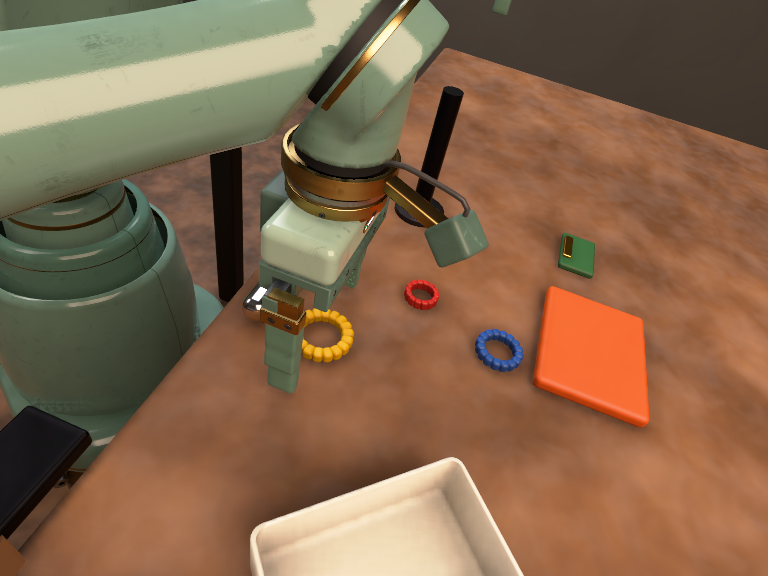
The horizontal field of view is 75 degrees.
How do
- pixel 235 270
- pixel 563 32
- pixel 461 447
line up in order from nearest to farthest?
pixel 461 447 < pixel 235 270 < pixel 563 32

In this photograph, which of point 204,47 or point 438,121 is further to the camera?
point 438,121

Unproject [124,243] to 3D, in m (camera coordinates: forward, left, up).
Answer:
(0.800, 0.414, 0.071)

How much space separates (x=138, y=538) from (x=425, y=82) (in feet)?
2.464

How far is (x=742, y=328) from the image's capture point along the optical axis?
52.4cm

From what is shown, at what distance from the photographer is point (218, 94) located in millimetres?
201

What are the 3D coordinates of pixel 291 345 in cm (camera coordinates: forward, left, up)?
(31.2, 5.7, -3.6)

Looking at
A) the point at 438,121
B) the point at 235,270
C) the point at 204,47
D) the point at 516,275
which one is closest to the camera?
the point at 204,47

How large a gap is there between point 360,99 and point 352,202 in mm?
66

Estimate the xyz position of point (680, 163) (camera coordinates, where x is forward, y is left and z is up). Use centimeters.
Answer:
(78.6, -46.4, 19.5)

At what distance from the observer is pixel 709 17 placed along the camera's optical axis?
184.1 centimetres

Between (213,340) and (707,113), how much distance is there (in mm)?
2314

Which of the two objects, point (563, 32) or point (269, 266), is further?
point (563, 32)

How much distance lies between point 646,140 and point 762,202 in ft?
0.629

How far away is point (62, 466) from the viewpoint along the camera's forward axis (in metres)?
0.296

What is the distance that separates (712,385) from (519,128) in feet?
1.522

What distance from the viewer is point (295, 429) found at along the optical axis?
351mm

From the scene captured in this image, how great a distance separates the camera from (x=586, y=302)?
1.590 ft

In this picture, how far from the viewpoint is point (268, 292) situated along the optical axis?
0.294m

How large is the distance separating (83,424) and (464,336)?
0.812 m

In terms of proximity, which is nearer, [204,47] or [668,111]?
[204,47]

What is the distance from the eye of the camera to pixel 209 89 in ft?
0.651

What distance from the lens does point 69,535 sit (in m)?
0.281
